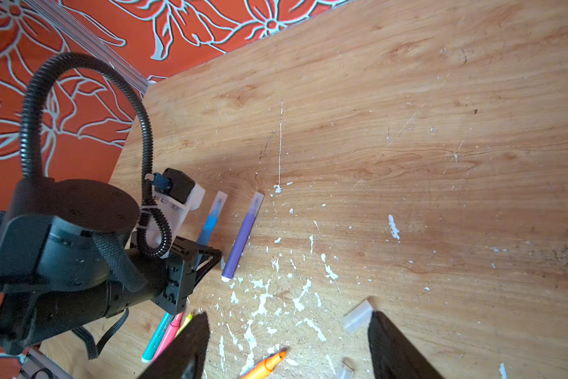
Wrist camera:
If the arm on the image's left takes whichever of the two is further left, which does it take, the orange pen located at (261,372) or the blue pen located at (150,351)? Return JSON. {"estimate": "the blue pen"}
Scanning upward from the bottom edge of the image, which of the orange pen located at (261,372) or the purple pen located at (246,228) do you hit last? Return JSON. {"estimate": "the purple pen"}
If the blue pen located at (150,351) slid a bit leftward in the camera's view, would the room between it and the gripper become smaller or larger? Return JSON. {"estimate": "larger"}
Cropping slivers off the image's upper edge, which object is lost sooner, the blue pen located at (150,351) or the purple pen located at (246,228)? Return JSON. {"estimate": "the purple pen"}
